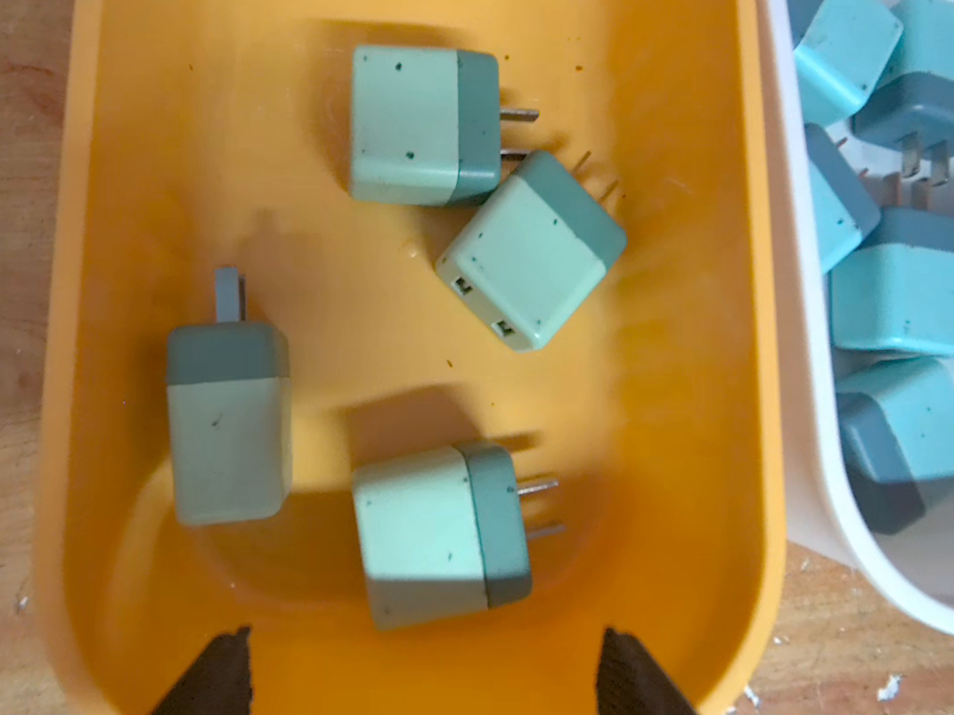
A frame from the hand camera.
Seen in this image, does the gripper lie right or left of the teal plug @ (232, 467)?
right
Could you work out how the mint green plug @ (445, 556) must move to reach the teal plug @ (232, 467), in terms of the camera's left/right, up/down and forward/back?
left by 53 mm, then up by 26 mm, then back by 16 mm
